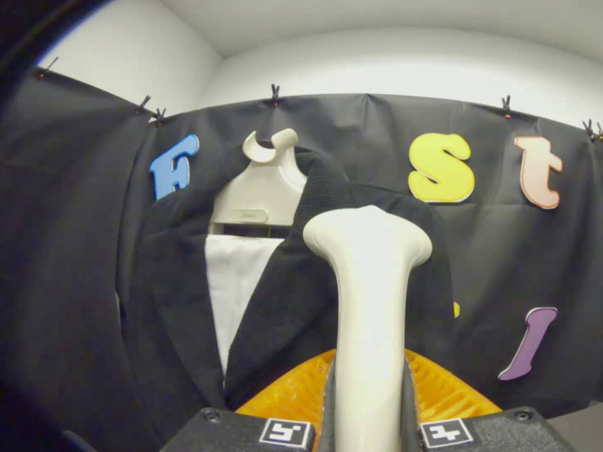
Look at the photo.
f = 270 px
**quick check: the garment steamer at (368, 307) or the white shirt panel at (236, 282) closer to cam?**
garment steamer

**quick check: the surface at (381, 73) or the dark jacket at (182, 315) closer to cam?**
dark jacket at (182, 315)

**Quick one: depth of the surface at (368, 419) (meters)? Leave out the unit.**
0.077

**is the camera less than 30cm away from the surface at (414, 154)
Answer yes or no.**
No.

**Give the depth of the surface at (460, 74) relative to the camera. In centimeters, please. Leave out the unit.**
76.3

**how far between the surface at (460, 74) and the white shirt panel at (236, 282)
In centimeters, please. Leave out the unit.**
112.6

